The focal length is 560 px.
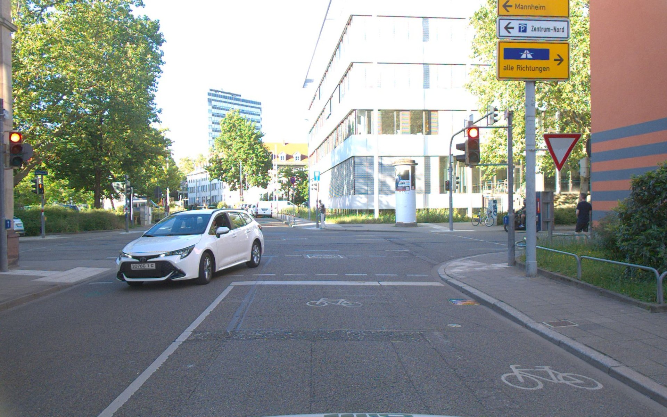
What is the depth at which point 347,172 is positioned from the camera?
5067 cm

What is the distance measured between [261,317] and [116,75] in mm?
28841

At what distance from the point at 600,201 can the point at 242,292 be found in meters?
12.1

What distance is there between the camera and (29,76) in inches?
1149

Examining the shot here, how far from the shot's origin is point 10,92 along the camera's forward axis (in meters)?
14.4

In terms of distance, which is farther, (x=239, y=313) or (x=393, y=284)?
(x=393, y=284)

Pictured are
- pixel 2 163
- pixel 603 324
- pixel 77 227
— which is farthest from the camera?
pixel 77 227

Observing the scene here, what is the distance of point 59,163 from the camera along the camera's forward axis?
42.1m

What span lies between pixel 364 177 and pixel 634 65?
3252 centimetres

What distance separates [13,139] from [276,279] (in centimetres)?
735

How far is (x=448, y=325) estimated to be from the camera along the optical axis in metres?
7.47

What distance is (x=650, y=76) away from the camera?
14.7 metres

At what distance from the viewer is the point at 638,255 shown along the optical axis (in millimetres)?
9194

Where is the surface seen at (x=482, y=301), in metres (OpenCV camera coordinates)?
(2.45, 1.57, 9.60)

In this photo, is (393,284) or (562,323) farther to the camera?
(393,284)

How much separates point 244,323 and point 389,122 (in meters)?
46.3

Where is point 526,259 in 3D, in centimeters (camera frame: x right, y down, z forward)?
(433, 120, 1295)

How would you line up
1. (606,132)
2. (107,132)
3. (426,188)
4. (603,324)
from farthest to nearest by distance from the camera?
(426,188), (107,132), (606,132), (603,324)

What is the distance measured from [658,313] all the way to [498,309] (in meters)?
2.20

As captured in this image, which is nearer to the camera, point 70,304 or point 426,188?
point 70,304

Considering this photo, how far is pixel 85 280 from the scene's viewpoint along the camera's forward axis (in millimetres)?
12799

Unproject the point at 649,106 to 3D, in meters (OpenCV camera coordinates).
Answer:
(8.18, -2.48, 14.78)

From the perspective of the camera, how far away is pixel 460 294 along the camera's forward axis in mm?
10006
